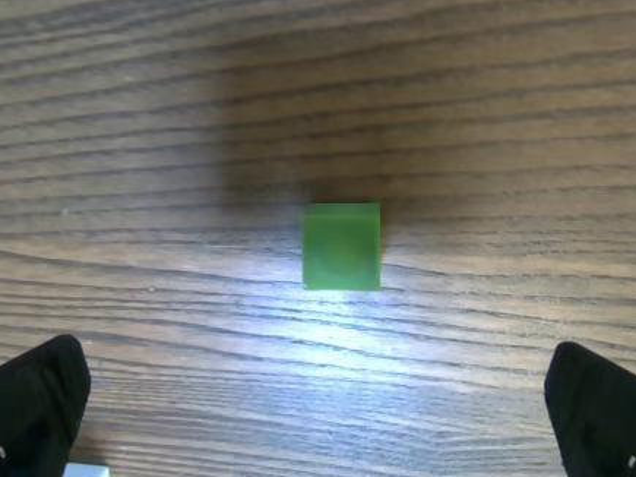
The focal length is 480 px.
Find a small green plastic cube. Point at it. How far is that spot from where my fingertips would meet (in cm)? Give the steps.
Where the fingertips would meet: pixel (315, 365), depth ~ 9.9 cm
Small green plastic cube: pixel (341, 246), depth ~ 16.0 cm
Ahead = object depth - fingertip depth = 16.0 - 9.9 = 6.1 cm
Right of the fingertips ~ 0.9 cm
Down from the fingertips ~ -2.1 cm
Straight-line distance = sqrt(ahead**2 + right**2 + down**2) = sqrt(6.1**2 + 0.9**2 + (-2.1)**2) = 6.5 cm
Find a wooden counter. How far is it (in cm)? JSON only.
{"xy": [67, 68], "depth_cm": 18.8}
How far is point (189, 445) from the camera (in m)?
0.206
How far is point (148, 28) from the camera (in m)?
0.182
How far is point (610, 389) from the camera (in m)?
0.079
